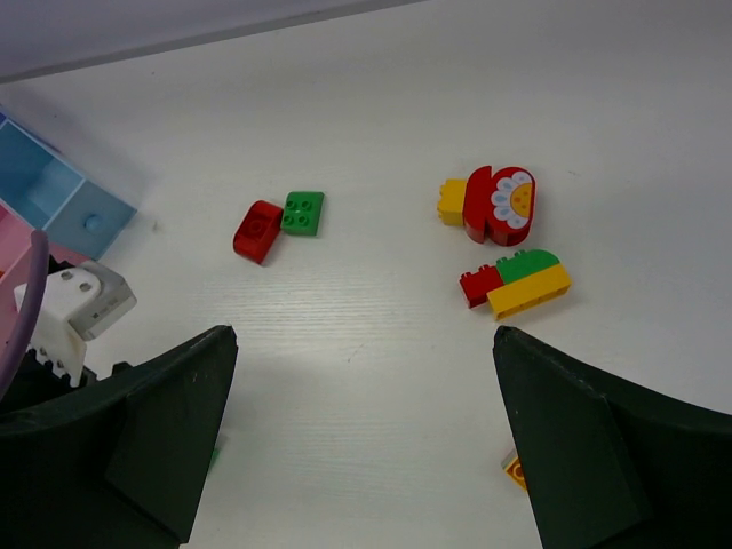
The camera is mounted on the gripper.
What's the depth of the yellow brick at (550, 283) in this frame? About 13.9 inches
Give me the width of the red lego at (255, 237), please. About 1.4 inches
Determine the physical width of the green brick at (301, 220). About 1.4 inches
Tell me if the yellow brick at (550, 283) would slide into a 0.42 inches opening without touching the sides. No
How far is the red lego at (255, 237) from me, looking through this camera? About 17.7 inches
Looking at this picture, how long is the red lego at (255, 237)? About 2.3 inches
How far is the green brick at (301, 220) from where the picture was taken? About 17.4 inches
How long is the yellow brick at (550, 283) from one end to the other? About 2.5 inches
